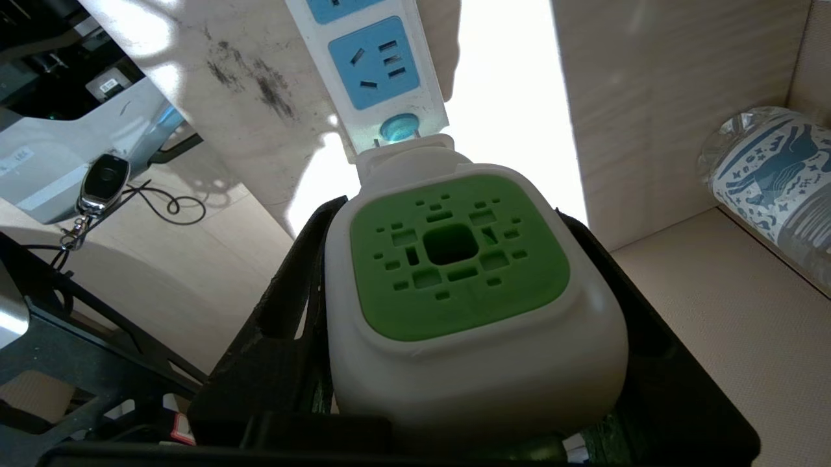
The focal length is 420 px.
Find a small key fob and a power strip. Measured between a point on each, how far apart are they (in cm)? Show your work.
Small key fob: pixel (108, 174), depth ≈ 37.5 cm
Power strip: pixel (361, 34), depth ≈ 18.5 cm
Offset in the image plane ≈ 25.5 cm
Depth offset = 37.5 − 18.5 = 19.0 cm
Straight-line distance = √(offset in the image plane² + depth offset²) = √(25.5² + 19.0²) = 31.8 cm
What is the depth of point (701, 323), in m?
0.33
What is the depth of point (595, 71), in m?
0.25
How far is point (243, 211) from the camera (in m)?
1.17
